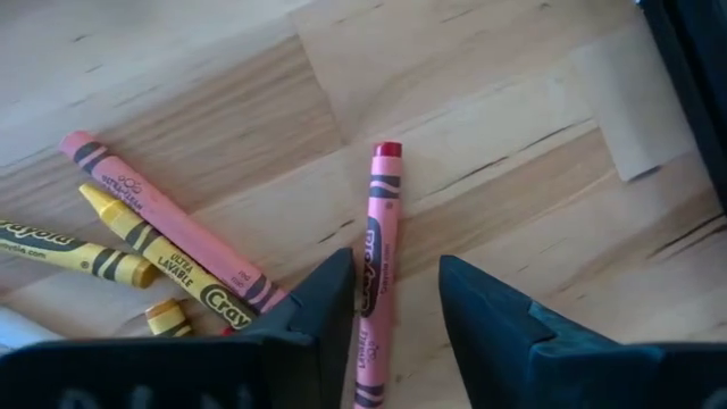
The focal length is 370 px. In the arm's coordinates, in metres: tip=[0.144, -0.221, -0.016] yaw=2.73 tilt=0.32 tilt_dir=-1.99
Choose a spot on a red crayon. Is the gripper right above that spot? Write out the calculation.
Red crayon: at (375, 243)
Spot straight below the gripper: (405, 267)
Gap right in the picture: about -0.009 m
Gap up in the picture: about 0.007 m
Picture right, in the arm's axes = (cos(yaw), sin(yaw)) = (cos(2.73), sin(2.73)) = (-0.916, 0.400)
Picture up, in the arm's axes = (-sin(yaw), cos(yaw)) = (-0.400, -0.916)
Move = gap right * picture right + gap up * picture up = -0.009 * (-0.916, 0.400) + 0.007 * (-0.400, -0.916) = (0.005, -0.010) m
Goal = tip + move = (0.144, -0.221) + (0.005, -0.010) = (0.149, -0.231) m
Distance to move = sqrt(0.005^2 + (-0.010)^2) = 0.011 m
Lined up (within 0.02 m)? 0.011 < 0.02, so yes
